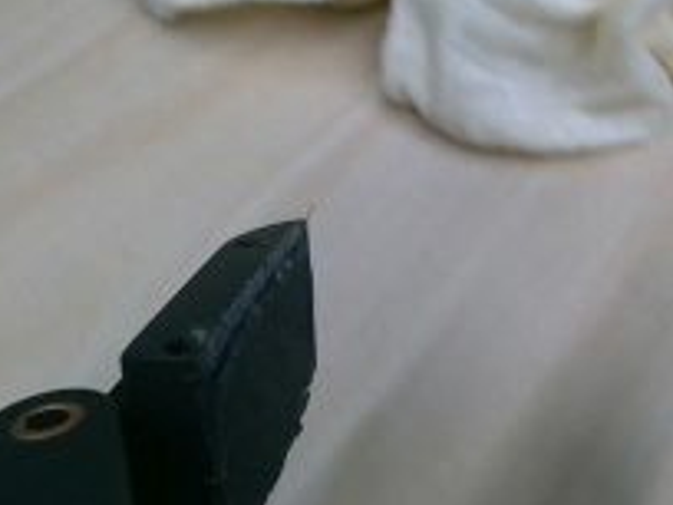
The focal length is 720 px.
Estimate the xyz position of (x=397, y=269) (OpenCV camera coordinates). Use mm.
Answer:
(12, 3, 141)

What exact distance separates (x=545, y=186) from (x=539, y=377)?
42 mm

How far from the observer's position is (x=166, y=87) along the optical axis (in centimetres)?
16.9

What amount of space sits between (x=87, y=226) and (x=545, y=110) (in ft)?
0.323

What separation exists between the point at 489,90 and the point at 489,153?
0.016m

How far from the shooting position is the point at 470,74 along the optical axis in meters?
0.160

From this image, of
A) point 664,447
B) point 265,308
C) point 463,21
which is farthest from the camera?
point 463,21

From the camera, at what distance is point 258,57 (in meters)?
0.171

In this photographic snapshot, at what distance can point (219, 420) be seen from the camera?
0.220 ft

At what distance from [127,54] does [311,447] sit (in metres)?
0.103

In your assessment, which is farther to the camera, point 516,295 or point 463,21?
point 463,21

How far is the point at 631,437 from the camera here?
0.393 feet

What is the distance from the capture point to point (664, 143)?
0.148 m

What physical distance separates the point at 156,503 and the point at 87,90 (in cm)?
12.4

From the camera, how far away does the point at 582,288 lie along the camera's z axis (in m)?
0.134

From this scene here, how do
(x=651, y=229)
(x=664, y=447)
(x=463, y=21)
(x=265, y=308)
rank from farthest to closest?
(x=463, y=21) → (x=651, y=229) → (x=664, y=447) → (x=265, y=308)

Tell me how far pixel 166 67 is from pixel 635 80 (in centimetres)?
10.8

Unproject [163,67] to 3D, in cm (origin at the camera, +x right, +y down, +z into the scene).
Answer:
(-3.8, -4.2, 17.2)

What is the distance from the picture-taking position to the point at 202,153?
159mm

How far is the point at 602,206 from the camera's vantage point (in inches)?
5.60

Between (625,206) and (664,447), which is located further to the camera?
(625,206)

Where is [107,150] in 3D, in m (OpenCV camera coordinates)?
(-0.047, -0.022, 0.162)
